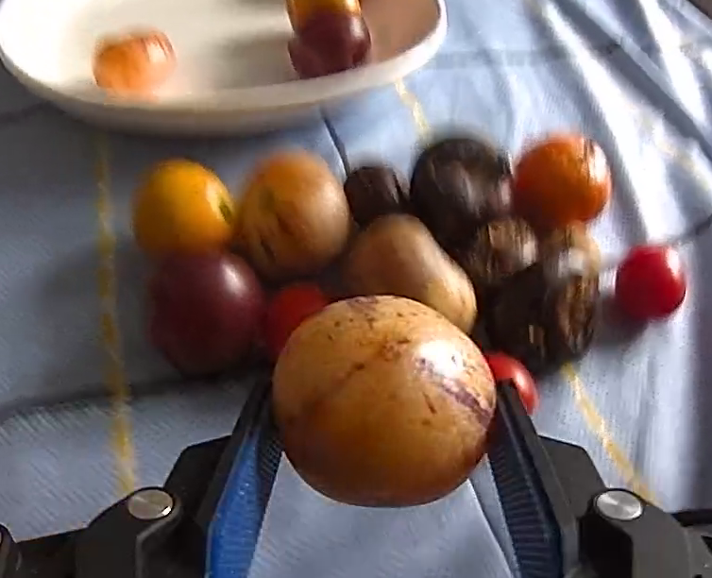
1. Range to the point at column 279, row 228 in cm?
19.4
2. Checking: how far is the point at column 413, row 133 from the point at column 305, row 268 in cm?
11.7
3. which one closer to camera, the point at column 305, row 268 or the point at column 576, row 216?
point at column 305, row 268
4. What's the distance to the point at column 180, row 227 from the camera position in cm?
18.9
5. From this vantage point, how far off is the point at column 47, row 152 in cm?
24.1
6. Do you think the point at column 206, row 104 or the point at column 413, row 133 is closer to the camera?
point at column 206, row 104
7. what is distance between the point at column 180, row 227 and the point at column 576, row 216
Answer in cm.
16.1
